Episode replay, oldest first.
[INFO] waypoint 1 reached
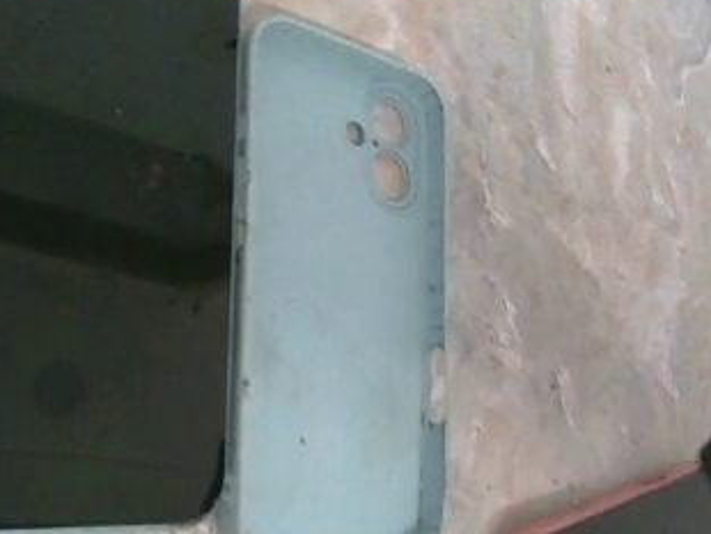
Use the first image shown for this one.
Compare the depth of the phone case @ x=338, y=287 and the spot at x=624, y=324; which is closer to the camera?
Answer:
phone case @ x=338, y=287
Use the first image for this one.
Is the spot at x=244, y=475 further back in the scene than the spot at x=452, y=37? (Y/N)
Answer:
N
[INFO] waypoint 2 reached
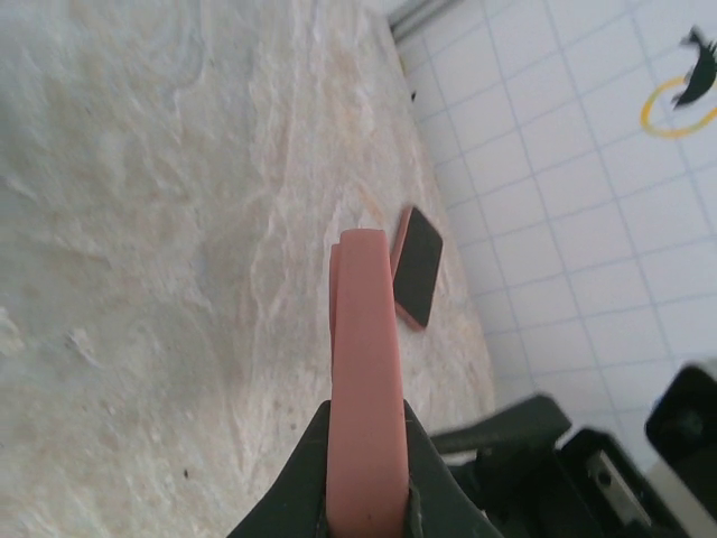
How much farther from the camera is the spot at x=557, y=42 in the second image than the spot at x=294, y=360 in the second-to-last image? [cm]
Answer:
33.4
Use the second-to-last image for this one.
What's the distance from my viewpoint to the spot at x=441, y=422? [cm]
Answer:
28.0
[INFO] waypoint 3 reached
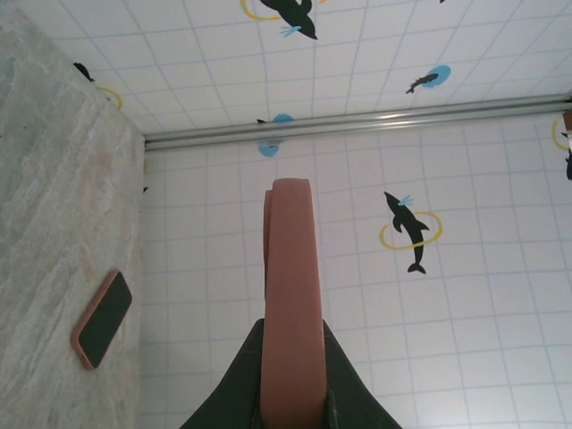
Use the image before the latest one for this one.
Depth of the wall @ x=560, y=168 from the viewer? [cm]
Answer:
59.7
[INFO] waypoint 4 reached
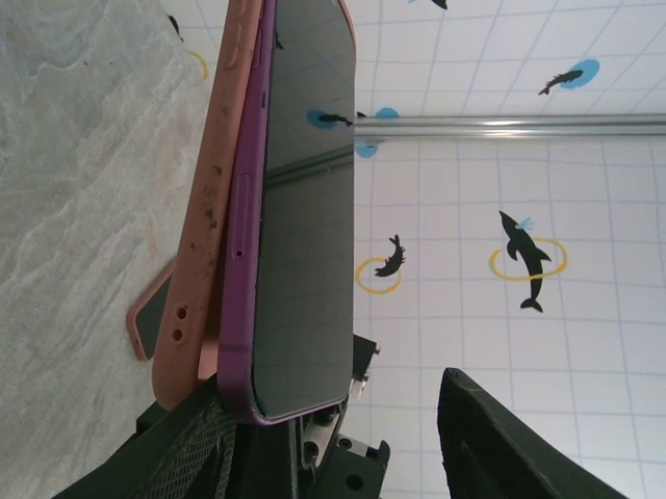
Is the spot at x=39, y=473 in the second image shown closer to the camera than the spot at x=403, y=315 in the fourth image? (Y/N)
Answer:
Y
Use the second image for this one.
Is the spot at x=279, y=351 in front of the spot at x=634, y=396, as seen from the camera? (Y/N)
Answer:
Y
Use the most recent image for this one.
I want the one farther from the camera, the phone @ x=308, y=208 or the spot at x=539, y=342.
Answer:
spot at x=539, y=342
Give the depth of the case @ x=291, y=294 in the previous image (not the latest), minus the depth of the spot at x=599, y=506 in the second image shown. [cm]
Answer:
-10.0
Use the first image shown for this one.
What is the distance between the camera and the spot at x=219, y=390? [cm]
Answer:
21.9
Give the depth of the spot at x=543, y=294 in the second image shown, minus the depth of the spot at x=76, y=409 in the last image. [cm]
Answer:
24.7
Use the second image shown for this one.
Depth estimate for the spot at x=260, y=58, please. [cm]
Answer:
41.1
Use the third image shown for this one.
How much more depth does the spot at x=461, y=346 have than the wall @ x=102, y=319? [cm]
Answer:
17.6
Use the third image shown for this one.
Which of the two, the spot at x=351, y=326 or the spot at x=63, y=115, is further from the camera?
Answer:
spot at x=351, y=326
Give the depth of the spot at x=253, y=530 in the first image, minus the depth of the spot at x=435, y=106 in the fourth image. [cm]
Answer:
-52.0
